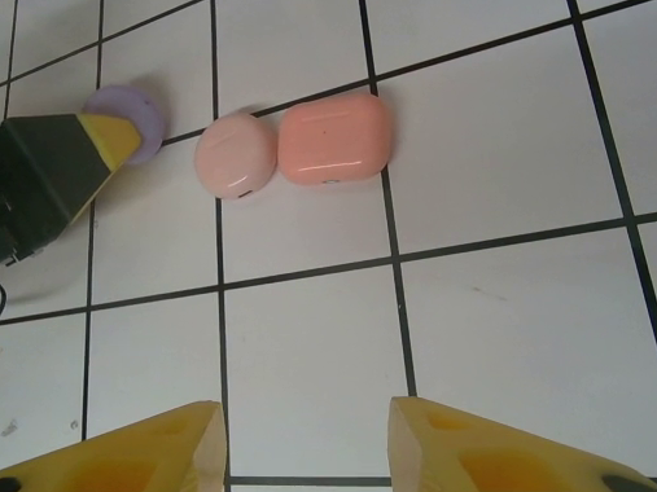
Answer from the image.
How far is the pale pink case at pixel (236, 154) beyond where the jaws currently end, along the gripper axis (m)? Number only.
0.202
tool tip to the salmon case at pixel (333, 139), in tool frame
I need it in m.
right 0.016, then up 0.002, then forward 0.182
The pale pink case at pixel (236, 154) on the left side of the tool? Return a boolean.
true
